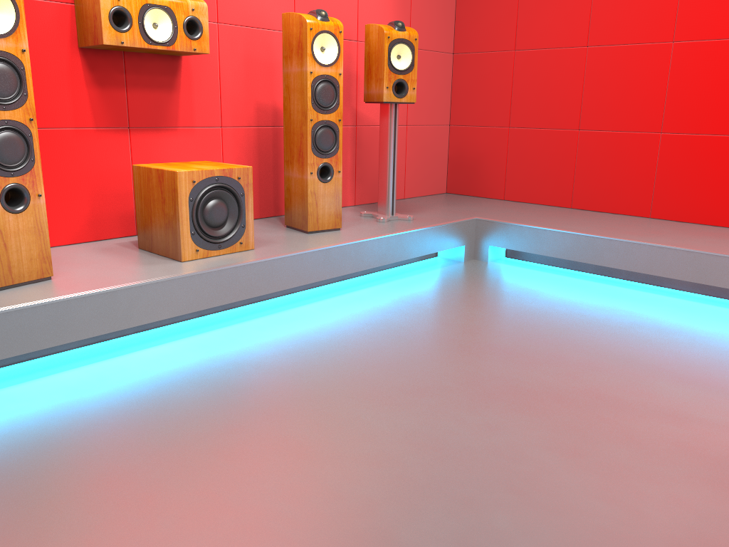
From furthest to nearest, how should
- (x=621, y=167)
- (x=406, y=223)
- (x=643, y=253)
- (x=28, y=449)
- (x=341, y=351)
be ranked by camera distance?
(x=621, y=167)
(x=406, y=223)
(x=643, y=253)
(x=341, y=351)
(x=28, y=449)

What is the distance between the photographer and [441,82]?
4493mm

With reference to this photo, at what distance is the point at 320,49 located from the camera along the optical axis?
297cm

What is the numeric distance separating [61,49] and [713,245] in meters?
3.07

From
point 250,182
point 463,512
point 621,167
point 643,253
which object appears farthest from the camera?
point 621,167

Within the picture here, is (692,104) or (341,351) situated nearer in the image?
(341,351)

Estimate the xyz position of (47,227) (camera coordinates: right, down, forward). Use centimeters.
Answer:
(-110, -16, 218)

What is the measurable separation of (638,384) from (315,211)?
169cm

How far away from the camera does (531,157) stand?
426cm

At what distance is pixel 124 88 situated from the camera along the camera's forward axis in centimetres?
283

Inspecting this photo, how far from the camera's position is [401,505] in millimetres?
1404

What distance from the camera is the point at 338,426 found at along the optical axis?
175cm

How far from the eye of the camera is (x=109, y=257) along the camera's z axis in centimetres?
257

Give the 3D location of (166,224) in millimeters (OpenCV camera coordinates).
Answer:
(-797, -196, 2539)

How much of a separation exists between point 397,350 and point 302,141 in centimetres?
125

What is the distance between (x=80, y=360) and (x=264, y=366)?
633mm

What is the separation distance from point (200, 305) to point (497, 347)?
3.71ft

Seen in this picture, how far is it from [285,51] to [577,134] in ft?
6.54

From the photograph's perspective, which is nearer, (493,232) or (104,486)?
(104,486)

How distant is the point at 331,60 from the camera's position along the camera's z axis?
3.00 meters

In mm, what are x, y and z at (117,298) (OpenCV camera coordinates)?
(-838, 83, 2146)

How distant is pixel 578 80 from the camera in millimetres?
3953

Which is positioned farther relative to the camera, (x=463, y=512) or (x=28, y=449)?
(x=28, y=449)
